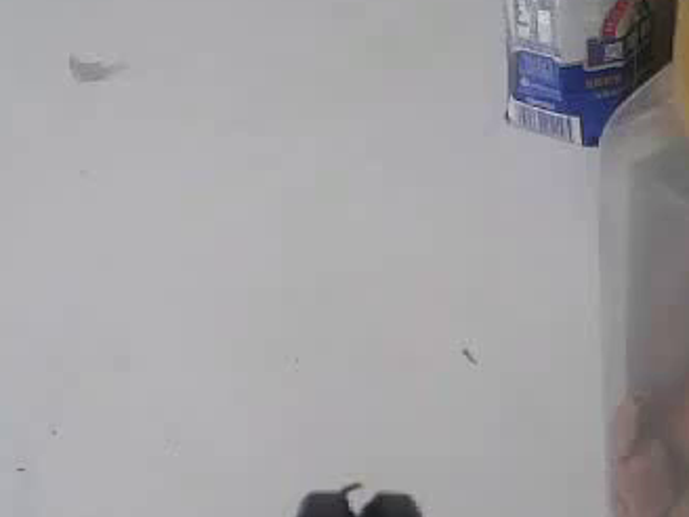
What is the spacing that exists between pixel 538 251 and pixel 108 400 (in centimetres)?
15.3

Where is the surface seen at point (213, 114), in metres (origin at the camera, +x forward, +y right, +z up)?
(0.461, -0.058, 0.064)

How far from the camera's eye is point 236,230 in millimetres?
394

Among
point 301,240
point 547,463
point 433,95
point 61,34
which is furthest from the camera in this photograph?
point 61,34

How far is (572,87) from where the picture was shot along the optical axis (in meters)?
0.369

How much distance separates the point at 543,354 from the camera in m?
0.317

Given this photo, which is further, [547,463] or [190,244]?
[190,244]

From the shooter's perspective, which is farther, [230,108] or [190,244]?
[230,108]

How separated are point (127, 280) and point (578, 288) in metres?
0.163

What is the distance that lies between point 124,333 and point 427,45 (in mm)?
203

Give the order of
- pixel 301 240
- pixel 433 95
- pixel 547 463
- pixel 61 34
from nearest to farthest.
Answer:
pixel 547 463, pixel 301 240, pixel 433 95, pixel 61 34

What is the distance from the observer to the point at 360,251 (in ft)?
1.218

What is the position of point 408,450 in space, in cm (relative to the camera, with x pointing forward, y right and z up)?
(29.7, 1.9, -5.6)

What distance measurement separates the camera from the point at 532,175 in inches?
15.22

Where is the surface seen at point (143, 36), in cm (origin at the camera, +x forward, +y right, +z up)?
(52.8, -10.1, 11.2)

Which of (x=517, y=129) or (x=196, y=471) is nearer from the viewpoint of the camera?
(x=196, y=471)

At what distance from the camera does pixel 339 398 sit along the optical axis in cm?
31.8

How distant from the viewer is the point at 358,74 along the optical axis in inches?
18.33

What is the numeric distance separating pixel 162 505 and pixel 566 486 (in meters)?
0.114

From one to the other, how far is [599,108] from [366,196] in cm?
9.1

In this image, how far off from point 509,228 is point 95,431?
0.157 metres

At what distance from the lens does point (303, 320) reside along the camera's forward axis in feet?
1.143

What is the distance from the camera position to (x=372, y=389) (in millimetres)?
318
